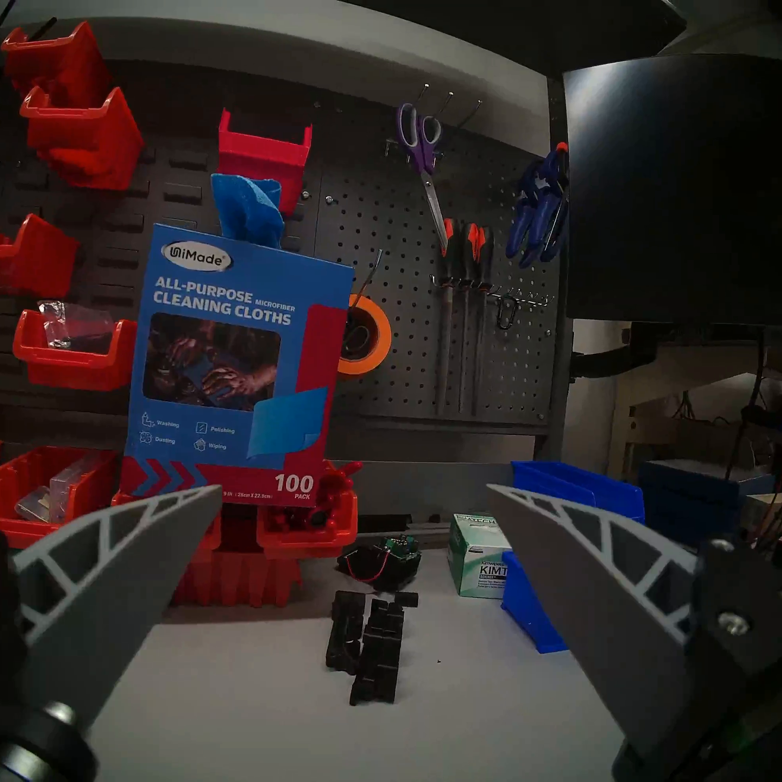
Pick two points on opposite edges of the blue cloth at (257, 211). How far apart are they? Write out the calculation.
Real span ≈ 6.1 cm
Opposite edges: (216, 206), (280, 214)
Apparent span = √((280 − 216)² + (214 − 206)²) = 64 px
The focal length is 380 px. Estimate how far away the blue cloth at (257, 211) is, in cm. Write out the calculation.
Distance from the camera = focal length × real span ÷ apparent span = 380 × 6.1 ÷ 64 = 36.2 cm
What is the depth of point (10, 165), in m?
0.432
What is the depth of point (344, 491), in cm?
42.0
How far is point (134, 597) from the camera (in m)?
0.069
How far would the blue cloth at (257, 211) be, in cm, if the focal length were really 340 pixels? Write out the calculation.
Distance from the camera = focal length × real span ÷ apparent span = 340 × 6.1 ÷ 64 = 32.4 cm
